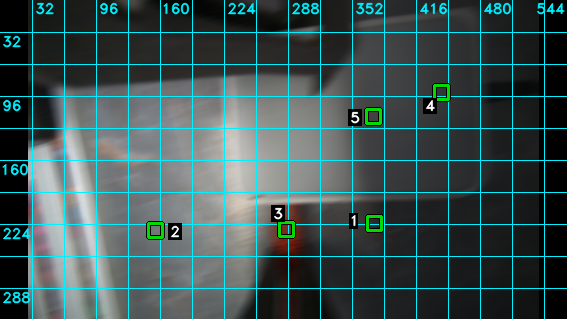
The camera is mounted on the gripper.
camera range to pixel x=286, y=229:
8.6 cm.
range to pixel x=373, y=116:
7.6 cm.
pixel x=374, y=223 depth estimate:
9.5 cm.
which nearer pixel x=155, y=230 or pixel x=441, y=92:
Pixel x=441, y=92.
